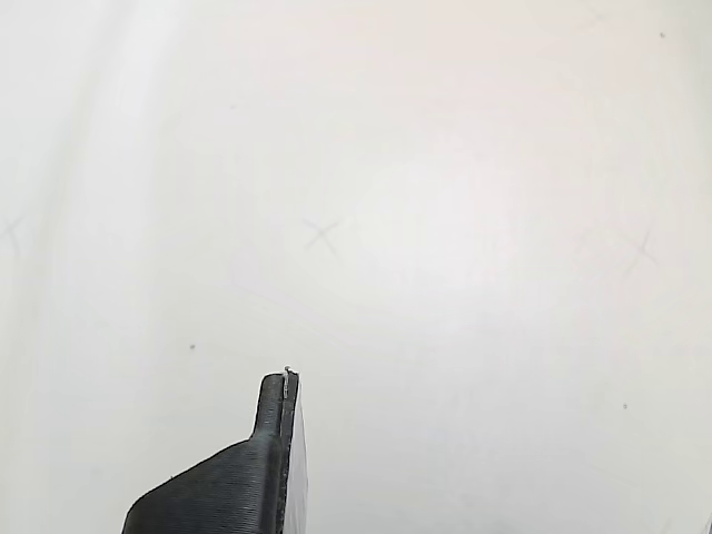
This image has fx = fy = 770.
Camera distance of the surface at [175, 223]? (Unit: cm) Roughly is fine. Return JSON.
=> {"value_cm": 24}
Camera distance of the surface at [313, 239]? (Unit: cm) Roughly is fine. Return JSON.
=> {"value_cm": 24}
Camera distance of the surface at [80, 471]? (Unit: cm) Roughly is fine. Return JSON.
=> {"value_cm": 20}
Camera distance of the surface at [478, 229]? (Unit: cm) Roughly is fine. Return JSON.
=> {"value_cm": 24}
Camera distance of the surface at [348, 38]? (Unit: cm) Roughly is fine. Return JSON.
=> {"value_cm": 27}
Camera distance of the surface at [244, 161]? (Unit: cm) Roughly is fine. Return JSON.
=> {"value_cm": 25}
